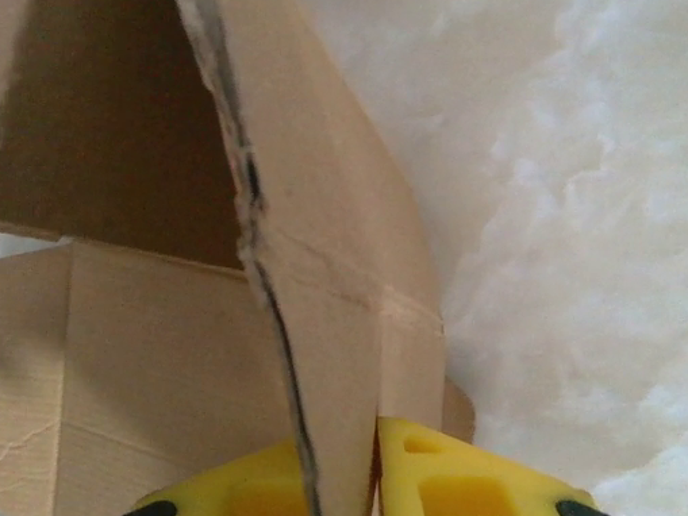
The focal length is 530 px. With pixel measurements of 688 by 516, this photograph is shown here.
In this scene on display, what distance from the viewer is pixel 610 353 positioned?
18.0 centimetres

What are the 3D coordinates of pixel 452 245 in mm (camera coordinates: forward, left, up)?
(194, -40, 5)

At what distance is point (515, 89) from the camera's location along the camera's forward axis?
0.182 metres

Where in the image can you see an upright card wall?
(337, 266)

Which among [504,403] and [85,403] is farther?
[85,403]

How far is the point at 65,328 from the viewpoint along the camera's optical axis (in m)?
0.230

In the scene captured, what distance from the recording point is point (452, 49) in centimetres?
18.8

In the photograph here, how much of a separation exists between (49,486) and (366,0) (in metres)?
0.248

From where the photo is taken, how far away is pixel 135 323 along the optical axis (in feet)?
0.716

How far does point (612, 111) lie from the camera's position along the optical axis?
17.3 centimetres

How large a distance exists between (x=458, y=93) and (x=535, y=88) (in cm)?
2.7

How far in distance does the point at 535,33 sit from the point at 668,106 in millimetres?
50

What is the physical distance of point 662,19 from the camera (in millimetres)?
166

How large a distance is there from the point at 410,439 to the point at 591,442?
0.437 ft

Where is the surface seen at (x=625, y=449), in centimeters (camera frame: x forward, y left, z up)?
(18.1, -9.7, -6.6)

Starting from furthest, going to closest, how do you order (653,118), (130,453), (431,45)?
(130,453)
(431,45)
(653,118)

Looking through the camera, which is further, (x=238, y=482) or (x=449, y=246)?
(x=449, y=246)

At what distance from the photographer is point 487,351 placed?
0.193 m
